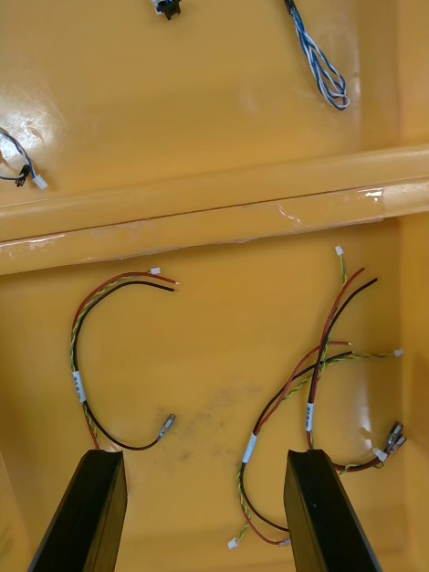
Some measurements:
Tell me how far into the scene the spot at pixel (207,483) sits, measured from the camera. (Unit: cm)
about 27.2 centimetres

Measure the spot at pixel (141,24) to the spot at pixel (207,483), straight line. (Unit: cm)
about 31.0 centimetres

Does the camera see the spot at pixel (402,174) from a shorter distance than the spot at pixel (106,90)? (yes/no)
yes

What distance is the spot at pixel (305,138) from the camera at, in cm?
about 22.0 centimetres

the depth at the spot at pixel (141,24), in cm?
about 20.3 centimetres

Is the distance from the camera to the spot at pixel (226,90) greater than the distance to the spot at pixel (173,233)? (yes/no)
yes

